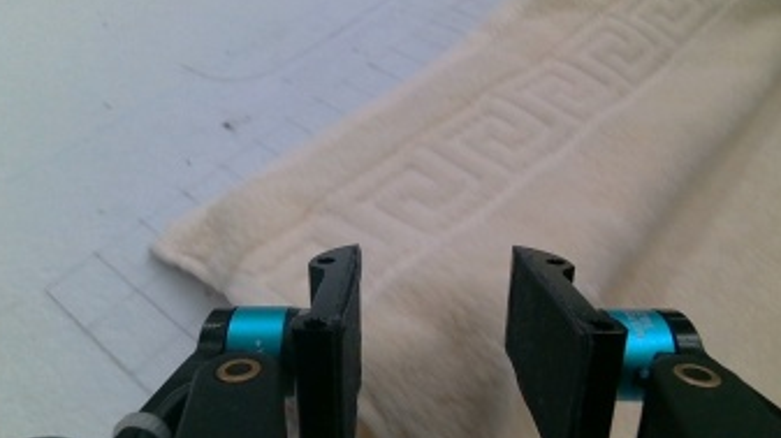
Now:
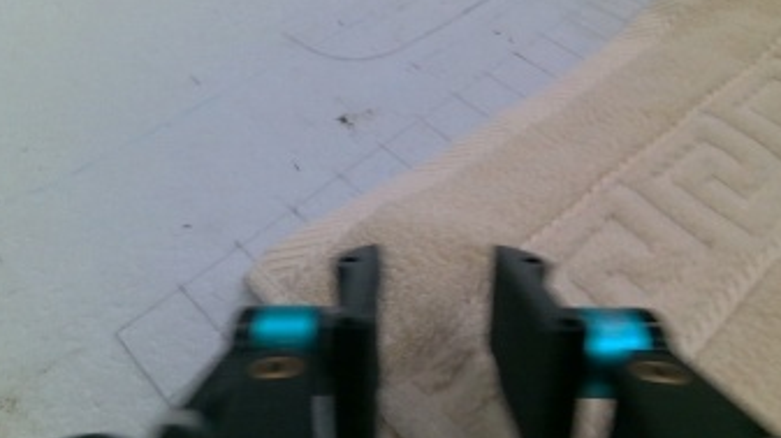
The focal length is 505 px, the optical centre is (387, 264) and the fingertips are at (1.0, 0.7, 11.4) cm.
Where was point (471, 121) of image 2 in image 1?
[329, 118]
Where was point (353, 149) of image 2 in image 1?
[234, 146]
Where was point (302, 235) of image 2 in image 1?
[192, 211]
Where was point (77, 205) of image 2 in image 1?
[12, 203]
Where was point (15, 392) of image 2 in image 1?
out of view
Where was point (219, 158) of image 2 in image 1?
[126, 161]
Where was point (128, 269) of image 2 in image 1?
[54, 245]
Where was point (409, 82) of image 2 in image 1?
[281, 93]
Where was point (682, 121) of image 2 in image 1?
[476, 102]
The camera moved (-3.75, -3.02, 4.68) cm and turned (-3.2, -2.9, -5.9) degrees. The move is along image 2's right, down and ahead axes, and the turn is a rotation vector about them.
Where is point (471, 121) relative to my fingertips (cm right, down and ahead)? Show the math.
In image 1: (329, 118)
Lens distortion: small
Without the rotation = (329, 118) rotated by (3.2, 2.9, 5.9) degrees = (371, 84)
Shift in x = 371 - 471 = -100 px
Pixels from centre = 371 - 387 = -16 px
Depth = (focal length · move right - pixels from centre · move ahead) / shift = (505 · (-3.75) - (-16) · 4.68) / (-100) = (-1893.75 - (-74.88)) / (-100) = -1818.87 / (-100) = 18.2 cm
Right of the camera = (x - centre x) · depth / focal length = (471 - 387) · 18.2 / 505 = 3.0 cm
Down from the camera = (y - centre y) · depth / focal length = (121 - 264) · 18.2 / 505 = -5.2 cm
From the fingertips = (right, down, depth) - fingertips = (3.0, -5.2, 18.2) - (1.0, 0.7, 11.4) = (2.0, -5.9, 6.8) cm
Is that point where the fingertips would close? no
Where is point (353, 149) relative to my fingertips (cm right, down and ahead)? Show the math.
In image 1: (234, 146)
Lens distortion: small
Without the rotation = (234, 146) rotated by (3.2, 2.9, 5.9) degrees = (274, 104)
Shift in x = 274 - 353 = -79 px
Pixels from centre = 274 - 387 = -113 px
Depth = (focal length · move right - pixels from centre · move ahead) / shift = (505 · (-3.75) - (-113) · 4.68) / (-79) = (-1893.75 - (-528.84)) / (-79) = -1364.91 / (-79) = 17.3 cm
Right of the camera = (x - centre x) · depth / focal length = (353 - 387) · 17.3 / 505 = -1.2 cm
Down from the camera = (y - centre y) · depth / focal length = (149 - 264) · 17.3 / 505 = -3.9 cm
From the fingertips = (right, down, depth) - fingertips = (-1.2, -3.9, 17.3) - (1.0, 0.7, 11.4) = (-2.2, -4.6, 5.9) cm
Is that point where the fingertips would close? no
